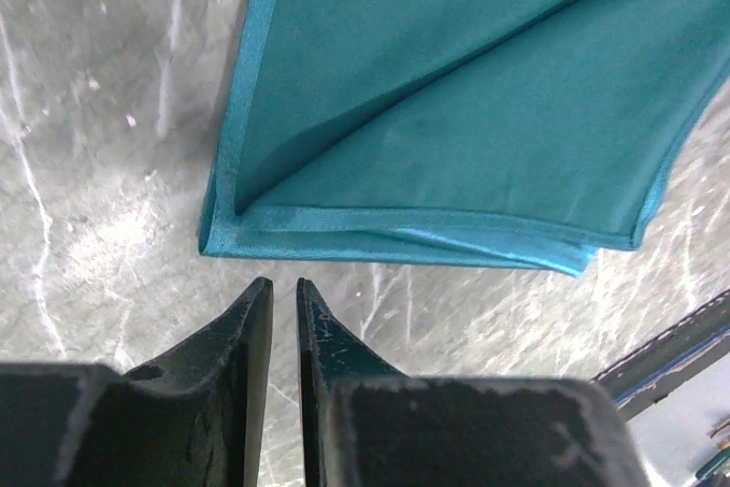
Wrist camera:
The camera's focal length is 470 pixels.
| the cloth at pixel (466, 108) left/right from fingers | 7.5 cm to the right |
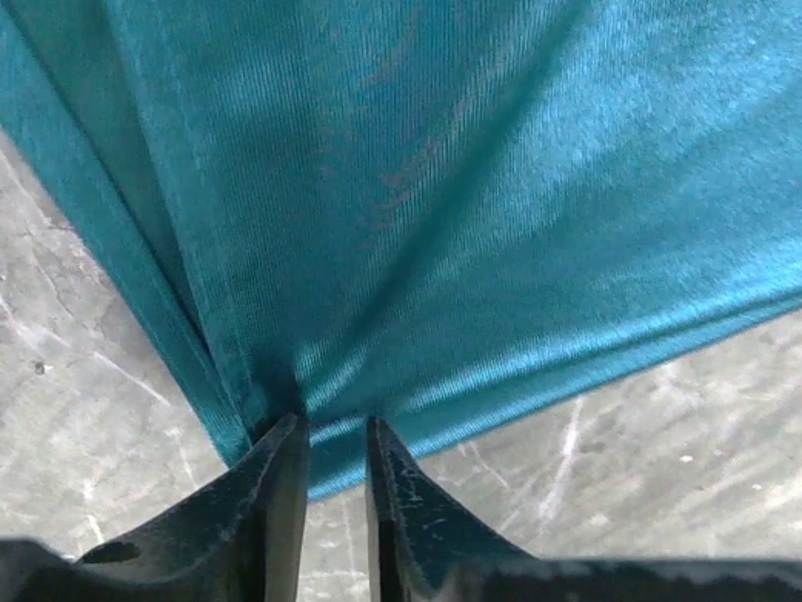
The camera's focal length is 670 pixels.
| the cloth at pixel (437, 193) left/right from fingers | 2.0 cm to the right |
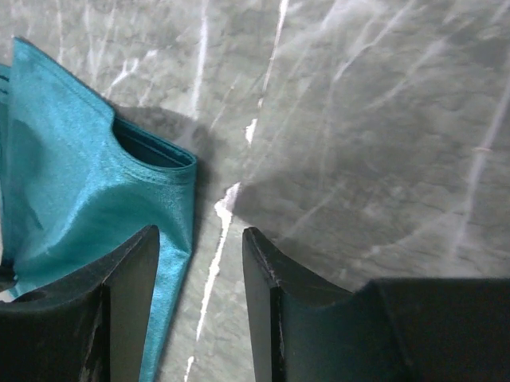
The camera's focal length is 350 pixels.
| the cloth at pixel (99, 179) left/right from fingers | 6.4 cm to the left |
